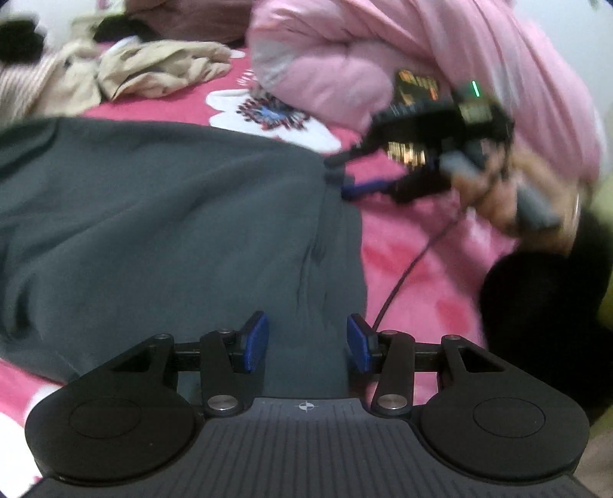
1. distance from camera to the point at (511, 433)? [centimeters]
Maybe 4.3 centimeters.
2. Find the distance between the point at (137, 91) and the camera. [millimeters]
It's 333 millimeters away.
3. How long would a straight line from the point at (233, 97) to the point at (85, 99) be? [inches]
Looks like 10.4 inches.
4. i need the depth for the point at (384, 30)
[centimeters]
29.3 centimeters from the camera.
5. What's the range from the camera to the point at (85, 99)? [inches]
The point at (85, 99) sits about 12.3 inches away.
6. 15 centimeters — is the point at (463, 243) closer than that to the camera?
No.
